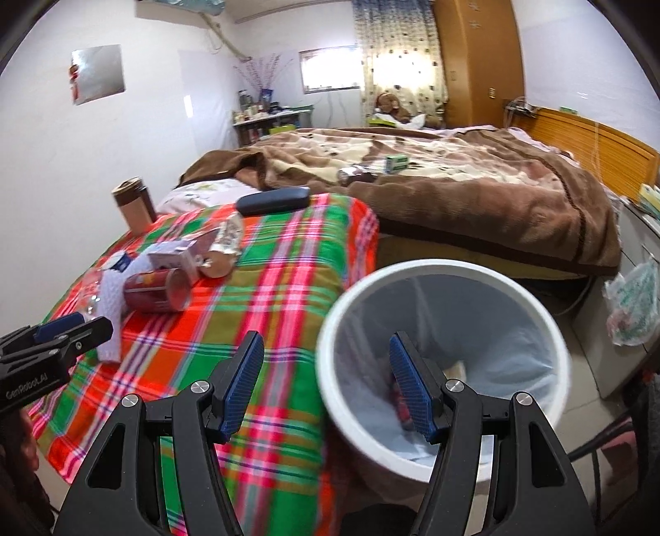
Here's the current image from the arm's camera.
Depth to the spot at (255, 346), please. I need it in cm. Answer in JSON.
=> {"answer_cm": 10.4}
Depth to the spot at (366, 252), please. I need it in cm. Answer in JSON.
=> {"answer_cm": 50.7}
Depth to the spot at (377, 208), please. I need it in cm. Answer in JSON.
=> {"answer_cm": 61.0}
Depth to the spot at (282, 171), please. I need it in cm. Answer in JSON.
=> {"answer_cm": 87.1}
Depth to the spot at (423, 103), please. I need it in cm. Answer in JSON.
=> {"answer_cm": 201.9}
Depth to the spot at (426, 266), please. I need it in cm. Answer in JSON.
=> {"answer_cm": 27.8}
